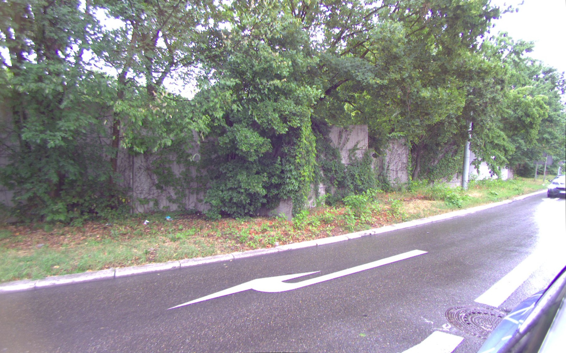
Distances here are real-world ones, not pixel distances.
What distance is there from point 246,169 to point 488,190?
1653cm

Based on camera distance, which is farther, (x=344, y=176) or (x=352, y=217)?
(x=344, y=176)

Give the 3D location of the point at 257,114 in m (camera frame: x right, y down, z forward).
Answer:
(-0.51, -1.33, 6.92)

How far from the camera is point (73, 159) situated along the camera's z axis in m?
7.56

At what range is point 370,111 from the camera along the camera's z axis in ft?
47.1

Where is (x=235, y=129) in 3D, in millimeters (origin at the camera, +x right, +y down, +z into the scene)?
(-1063, -1004, 7061)

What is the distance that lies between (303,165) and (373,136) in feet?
27.2

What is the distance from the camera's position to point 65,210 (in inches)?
313

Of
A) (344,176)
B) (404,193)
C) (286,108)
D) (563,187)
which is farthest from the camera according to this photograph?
(563,187)

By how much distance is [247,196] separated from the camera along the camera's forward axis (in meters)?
7.89

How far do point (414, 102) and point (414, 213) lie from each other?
3.58m

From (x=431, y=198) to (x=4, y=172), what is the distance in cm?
1466

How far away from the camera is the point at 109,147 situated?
26.4 feet

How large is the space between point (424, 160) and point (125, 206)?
17.7m

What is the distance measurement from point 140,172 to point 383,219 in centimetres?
746

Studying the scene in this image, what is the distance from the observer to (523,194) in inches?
733

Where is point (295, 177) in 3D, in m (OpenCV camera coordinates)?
(0.45, 0.10, 8.03)

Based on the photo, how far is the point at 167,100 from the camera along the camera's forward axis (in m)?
6.61

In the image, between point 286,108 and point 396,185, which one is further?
point 396,185

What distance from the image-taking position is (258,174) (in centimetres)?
774

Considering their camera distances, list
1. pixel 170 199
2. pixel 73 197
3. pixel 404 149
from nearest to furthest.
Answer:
1. pixel 73 197
2. pixel 170 199
3. pixel 404 149

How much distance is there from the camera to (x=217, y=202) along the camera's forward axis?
7.68 metres

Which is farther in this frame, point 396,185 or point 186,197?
point 396,185
